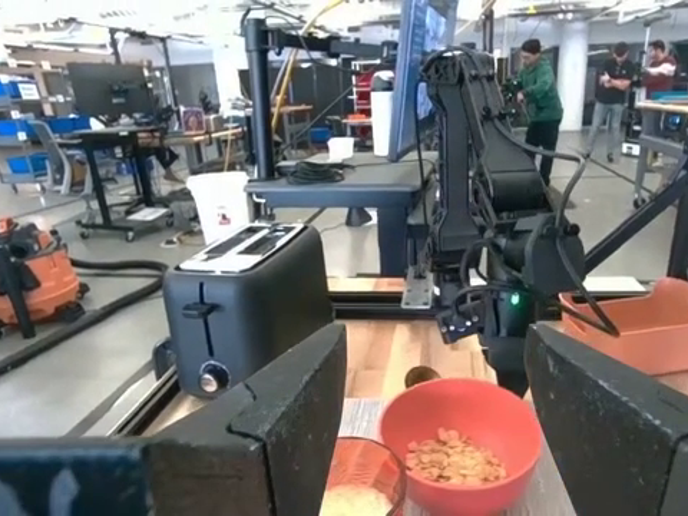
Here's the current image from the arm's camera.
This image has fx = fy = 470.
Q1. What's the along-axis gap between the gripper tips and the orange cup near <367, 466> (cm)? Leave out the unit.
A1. 18.6

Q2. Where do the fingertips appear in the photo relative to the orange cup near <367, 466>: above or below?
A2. above

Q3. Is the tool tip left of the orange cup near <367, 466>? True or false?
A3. false

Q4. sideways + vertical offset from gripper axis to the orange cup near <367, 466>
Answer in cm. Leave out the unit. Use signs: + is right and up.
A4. (-3.2, -21.5)

